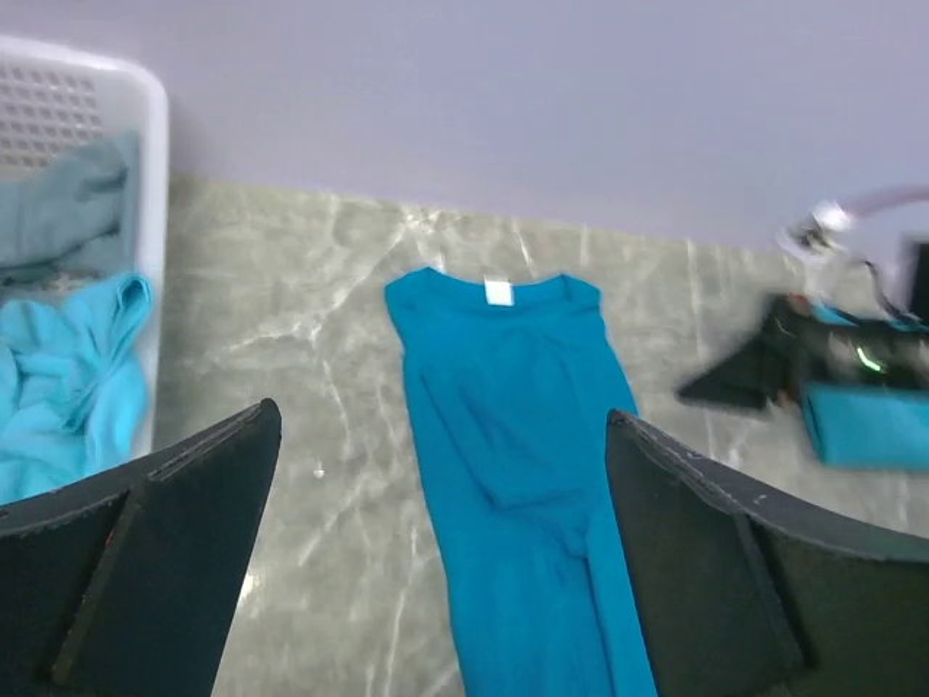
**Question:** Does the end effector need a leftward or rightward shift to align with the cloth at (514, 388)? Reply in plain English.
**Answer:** To reach the cloth at (514, 388), the hand has to go right.

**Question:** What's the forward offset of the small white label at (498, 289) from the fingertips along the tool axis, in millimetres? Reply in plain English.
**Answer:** To be level with the small white label at (498, 289), the gripper must still advance 324 millimetres.

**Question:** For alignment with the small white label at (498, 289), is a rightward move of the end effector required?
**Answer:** Yes

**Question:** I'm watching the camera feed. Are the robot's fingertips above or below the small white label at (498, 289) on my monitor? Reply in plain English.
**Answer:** In the image, the robot's fingertips are below the small white label at (498, 289).

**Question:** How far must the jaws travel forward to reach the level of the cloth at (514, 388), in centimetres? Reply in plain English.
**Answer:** Measured along the approach axis, the fingertips are short of the cloth at (514, 388) by 22.0 centimetres.

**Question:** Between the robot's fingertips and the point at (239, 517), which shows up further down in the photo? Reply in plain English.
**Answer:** The point at (239, 517) is further down in the photo.

